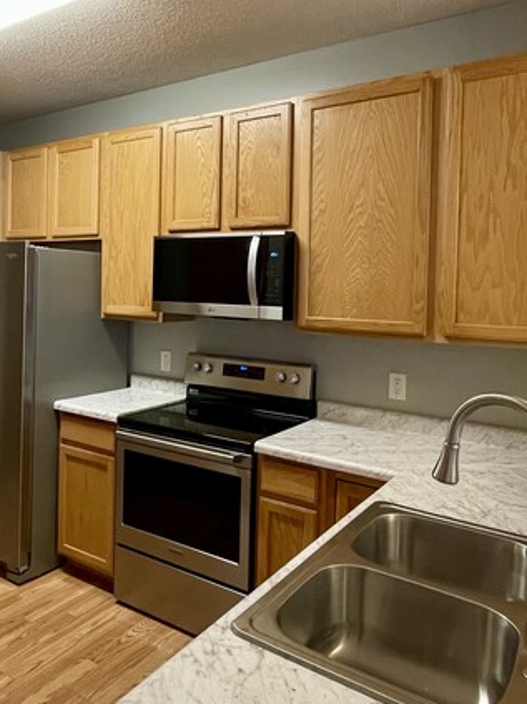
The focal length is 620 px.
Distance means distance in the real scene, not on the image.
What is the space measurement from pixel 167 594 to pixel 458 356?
1627 millimetres

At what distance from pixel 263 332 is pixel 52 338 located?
1086 mm

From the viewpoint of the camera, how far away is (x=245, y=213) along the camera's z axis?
109 inches

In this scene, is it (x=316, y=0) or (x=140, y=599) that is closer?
(x=316, y=0)

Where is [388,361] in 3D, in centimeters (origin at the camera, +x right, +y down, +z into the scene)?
(53, 2, 284)

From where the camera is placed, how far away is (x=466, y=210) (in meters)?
2.30

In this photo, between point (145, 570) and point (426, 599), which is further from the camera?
point (145, 570)

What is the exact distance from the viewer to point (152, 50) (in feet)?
9.18

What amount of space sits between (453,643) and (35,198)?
3157 mm

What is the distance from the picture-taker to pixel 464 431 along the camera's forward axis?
2.67 meters

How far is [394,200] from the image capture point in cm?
243

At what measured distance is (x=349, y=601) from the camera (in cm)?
147

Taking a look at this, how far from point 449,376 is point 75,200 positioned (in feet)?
7.07

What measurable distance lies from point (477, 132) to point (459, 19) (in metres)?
0.64

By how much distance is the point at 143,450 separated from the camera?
2.82 meters

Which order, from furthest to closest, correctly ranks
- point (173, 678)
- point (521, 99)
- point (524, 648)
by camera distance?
point (521, 99) → point (524, 648) → point (173, 678)

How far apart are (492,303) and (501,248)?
193 mm

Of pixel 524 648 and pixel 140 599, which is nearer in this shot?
pixel 524 648

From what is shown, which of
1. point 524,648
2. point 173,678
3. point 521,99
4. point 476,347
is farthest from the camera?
point 476,347

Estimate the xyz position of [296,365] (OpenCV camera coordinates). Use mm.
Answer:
(140, 45, 3032)

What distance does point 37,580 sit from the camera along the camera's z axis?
3178mm

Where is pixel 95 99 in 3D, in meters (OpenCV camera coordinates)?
(-1.03, -1.56, 3.57)

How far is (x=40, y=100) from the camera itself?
3.55 m
